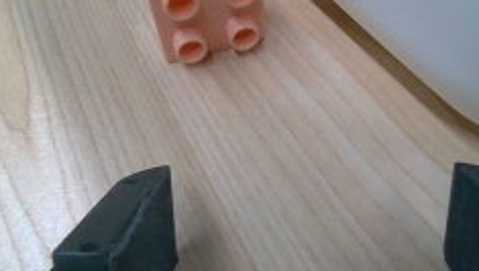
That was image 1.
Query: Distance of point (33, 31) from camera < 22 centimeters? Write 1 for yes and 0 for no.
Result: 1
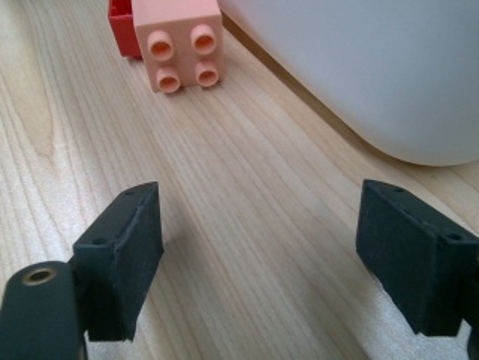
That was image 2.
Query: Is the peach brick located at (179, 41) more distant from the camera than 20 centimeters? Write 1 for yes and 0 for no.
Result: 0
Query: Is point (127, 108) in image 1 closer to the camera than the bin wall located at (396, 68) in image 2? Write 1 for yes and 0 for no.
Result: 0
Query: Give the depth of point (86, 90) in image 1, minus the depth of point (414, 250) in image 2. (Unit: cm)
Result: 7.0 centimeters
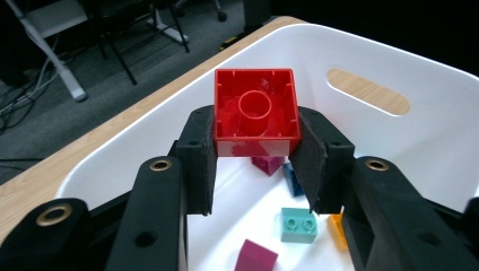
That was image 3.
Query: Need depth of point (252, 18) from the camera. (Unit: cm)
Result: 149.8 centimeters
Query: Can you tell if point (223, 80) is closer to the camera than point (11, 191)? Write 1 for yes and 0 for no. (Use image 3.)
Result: 1
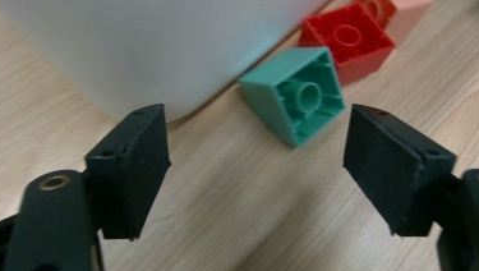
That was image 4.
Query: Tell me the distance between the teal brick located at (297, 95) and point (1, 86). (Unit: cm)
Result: 15.0 centimeters
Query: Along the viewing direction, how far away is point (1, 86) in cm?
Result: 14.3 centimeters
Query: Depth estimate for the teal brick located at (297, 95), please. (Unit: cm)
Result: 11.6 centimeters
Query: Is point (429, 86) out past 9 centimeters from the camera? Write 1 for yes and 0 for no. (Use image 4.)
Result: 1
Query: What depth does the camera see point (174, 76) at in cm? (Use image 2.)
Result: 13.2 centimeters
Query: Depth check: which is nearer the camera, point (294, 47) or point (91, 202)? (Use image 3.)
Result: Point (91, 202)
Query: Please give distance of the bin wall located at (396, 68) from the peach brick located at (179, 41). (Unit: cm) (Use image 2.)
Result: 7.7 centimeters
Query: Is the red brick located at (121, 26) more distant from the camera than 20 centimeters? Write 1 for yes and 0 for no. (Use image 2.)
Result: 0
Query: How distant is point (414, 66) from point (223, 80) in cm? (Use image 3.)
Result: 17.2 centimeters
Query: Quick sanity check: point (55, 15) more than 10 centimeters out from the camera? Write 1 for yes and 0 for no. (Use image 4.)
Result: 0
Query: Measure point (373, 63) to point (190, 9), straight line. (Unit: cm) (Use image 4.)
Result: 9.4 centimeters
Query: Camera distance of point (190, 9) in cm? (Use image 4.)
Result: 8.0 centimeters
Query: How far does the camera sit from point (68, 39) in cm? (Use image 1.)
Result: 14.9 centimeters
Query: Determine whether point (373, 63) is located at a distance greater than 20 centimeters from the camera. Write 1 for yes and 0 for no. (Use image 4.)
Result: 0
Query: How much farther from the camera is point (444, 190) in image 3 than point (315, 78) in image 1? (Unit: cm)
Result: 5.2 centimeters
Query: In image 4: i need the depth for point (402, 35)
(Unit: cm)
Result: 14.2 centimeters
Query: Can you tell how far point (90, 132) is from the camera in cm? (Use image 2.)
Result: 12.9 centimeters
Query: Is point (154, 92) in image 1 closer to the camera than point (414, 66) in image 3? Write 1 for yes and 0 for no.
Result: 1
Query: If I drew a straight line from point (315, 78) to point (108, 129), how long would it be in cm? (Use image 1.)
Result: 6.1 centimeters
